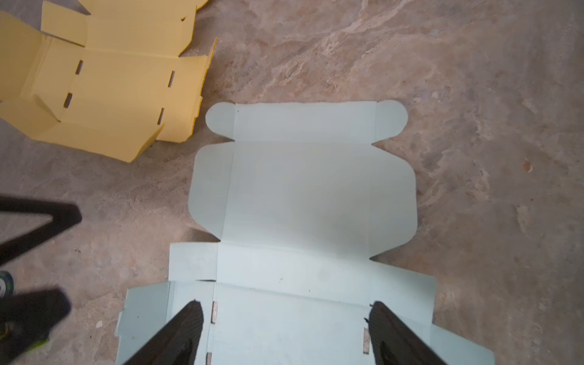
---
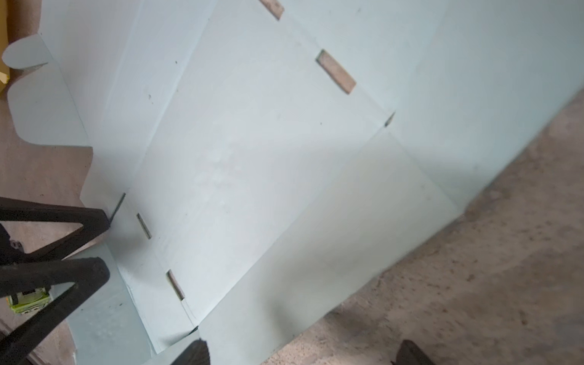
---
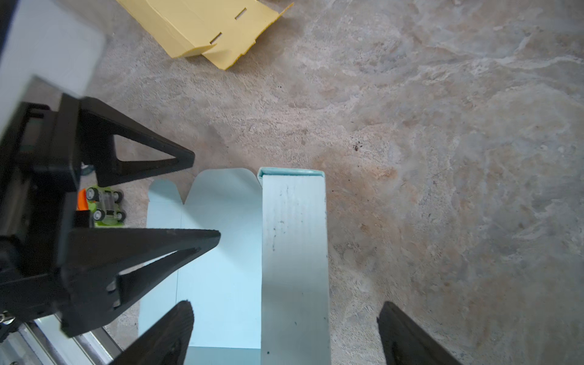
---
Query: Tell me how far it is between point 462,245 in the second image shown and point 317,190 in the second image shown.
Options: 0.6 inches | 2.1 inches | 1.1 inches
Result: 2.1 inches
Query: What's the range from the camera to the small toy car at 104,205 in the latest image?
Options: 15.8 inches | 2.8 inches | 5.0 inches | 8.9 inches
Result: 8.9 inches
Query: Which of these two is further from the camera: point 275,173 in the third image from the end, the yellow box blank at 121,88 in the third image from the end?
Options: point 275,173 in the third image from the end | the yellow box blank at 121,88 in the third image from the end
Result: the yellow box blank at 121,88 in the third image from the end
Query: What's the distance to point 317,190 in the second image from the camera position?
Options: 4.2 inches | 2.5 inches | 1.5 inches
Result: 4.2 inches
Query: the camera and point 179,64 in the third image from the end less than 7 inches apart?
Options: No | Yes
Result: No
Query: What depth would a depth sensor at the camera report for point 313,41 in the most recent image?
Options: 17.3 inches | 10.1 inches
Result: 10.1 inches
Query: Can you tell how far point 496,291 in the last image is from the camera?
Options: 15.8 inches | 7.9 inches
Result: 7.9 inches
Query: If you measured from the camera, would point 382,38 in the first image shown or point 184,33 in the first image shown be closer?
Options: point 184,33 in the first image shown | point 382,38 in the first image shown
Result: point 382,38 in the first image shown
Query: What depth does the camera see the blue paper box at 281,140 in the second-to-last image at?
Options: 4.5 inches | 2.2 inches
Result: 4.5 inches
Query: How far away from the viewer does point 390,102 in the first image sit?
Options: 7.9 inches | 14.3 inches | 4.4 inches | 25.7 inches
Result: 7.9 inches
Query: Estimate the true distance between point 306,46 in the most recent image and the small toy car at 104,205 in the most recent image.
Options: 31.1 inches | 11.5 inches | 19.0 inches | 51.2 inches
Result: 11.5 inches
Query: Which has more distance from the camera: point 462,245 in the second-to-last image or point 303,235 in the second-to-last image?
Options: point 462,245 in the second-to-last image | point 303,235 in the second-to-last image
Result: point 303,235 in the second-to-last image
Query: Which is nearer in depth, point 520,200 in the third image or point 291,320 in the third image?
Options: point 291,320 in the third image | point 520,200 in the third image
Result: point 291,320 in the third image
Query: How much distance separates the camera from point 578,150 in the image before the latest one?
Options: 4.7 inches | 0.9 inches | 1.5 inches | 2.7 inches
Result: 2.7 inches
